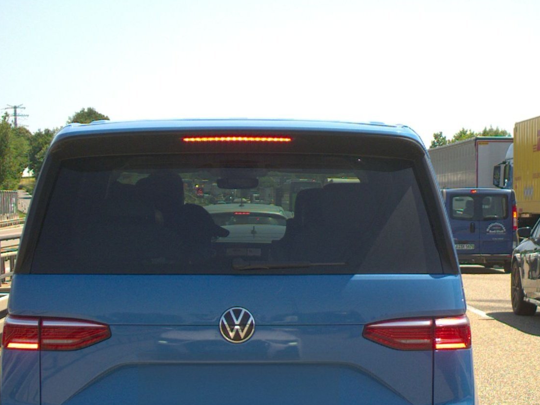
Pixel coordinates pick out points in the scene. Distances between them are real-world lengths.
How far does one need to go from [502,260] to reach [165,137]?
107ft

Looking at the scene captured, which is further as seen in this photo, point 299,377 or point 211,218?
point 211,218

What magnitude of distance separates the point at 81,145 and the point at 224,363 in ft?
3.08

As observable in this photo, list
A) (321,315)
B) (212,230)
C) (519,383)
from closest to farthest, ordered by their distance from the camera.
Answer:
(321,315), (212,230), (519,383)

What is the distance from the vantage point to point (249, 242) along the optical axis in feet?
19.9

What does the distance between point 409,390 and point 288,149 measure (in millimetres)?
979

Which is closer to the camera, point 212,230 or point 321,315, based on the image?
point 321,315

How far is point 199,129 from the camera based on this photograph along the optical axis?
6.61 m

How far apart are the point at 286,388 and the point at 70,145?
1.18 meters

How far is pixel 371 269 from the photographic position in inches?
242

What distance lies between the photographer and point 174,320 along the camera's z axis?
19.5 ft

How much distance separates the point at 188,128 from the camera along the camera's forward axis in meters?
6.46

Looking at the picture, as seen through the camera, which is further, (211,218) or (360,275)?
(211,218)

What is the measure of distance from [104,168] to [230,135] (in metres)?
0.48

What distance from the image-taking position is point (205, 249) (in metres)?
6.23

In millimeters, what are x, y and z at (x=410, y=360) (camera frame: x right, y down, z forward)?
(516, 574, 6110)

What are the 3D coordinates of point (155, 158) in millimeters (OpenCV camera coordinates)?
(-417, -158, 6099)

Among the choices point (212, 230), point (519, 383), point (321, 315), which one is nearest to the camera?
point (321, 315)

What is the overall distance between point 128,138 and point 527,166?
4371 cm

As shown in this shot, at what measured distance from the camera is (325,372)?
240 inches

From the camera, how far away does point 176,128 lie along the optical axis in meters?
6.50

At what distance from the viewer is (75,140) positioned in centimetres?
622

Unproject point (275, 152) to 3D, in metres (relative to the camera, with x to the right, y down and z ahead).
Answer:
(0.02, -0.18, 6.10)
